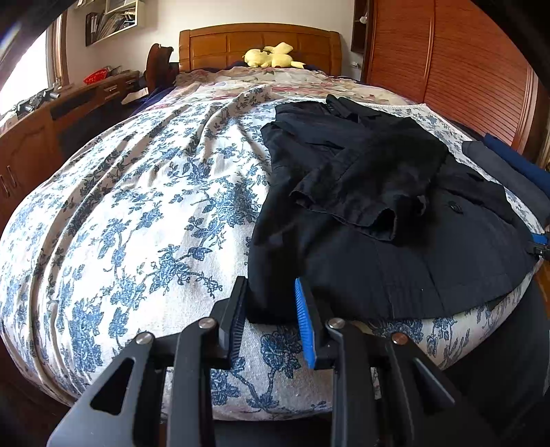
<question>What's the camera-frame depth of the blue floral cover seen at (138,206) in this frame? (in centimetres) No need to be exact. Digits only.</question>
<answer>20</answer>
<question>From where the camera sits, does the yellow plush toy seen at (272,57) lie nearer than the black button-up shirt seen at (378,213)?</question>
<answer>No</answer>
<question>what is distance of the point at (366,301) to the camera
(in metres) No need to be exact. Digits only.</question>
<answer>0.12</answer>
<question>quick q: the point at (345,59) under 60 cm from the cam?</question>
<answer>No</answer>
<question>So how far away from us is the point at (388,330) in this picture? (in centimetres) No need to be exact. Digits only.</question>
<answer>11</answer>
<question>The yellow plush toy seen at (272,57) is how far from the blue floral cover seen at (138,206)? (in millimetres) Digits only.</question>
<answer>1709</answer>
